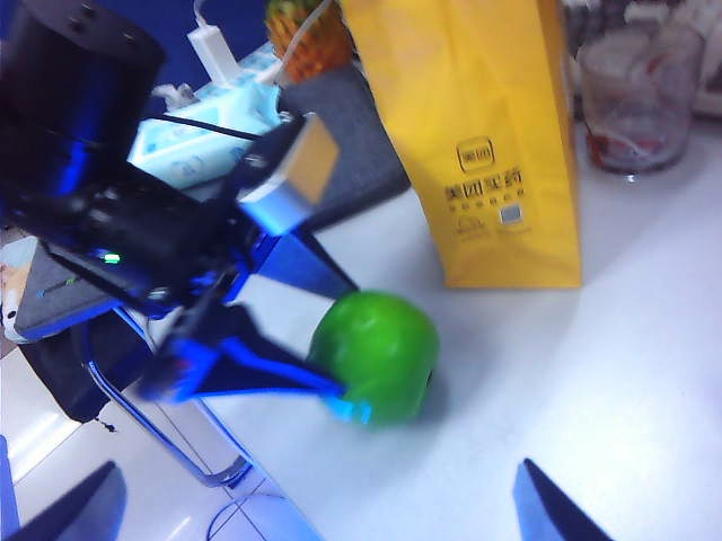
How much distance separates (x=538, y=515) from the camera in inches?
3.35

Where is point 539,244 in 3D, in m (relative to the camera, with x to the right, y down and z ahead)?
(0.110, -0.016, 0.329)

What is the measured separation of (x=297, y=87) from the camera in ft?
2.20

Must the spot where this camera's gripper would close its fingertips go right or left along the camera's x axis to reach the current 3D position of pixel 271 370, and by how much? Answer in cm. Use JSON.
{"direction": "left", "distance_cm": 4.0}

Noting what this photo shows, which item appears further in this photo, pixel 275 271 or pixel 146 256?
pixel 275 271

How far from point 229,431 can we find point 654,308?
0.975 feet

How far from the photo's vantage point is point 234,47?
799 mm

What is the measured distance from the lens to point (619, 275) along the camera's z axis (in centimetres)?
34.9

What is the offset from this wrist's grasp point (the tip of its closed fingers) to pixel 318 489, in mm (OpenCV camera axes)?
(-21, 98, 219)

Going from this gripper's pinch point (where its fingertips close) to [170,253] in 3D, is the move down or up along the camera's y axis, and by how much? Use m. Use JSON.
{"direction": "up", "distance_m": 0.045}

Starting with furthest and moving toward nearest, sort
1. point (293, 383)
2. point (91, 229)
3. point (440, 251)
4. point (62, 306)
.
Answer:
point (62, 306) > point (440, 251) > point (293, 383) > point (91, 229)

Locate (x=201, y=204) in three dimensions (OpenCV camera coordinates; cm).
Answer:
(-8.8, -3.4, 27.1)

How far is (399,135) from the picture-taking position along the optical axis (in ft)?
0.96

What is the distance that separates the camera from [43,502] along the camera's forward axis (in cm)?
143.8

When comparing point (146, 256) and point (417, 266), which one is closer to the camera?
point (146, 256)

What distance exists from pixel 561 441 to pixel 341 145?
0.36 m

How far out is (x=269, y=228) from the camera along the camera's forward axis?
219mm

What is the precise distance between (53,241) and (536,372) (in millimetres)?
276

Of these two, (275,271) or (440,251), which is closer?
(275,271)

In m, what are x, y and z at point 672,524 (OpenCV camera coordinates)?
(0.146, 0.122, 0.244)

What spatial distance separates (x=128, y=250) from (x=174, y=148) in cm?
36.5

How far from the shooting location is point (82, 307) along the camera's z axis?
50.5 centimetres

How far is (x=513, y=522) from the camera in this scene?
0.878 feet

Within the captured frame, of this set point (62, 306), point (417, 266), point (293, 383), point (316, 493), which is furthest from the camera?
point (62, 306)

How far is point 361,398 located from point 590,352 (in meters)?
0.15

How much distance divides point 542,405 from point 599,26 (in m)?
0.38

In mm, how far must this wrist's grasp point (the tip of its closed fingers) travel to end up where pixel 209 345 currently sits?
143
